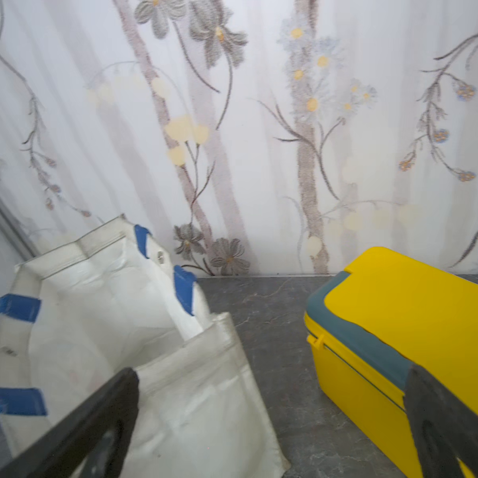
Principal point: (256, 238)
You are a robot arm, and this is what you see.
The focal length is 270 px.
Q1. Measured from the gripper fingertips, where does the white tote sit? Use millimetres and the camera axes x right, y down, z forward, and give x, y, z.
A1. -258, 61, 320

